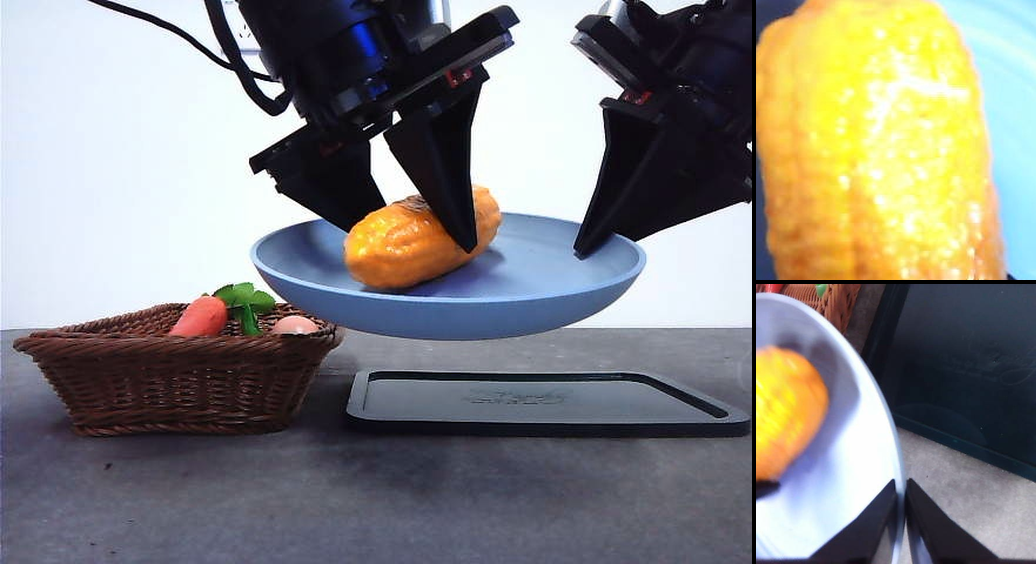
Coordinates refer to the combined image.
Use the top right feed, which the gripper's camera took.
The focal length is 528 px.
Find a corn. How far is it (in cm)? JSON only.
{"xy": [880, 226], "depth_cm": 9.4}
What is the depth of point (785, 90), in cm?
9.5
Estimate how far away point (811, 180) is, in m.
0.095
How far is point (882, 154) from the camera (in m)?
0.094
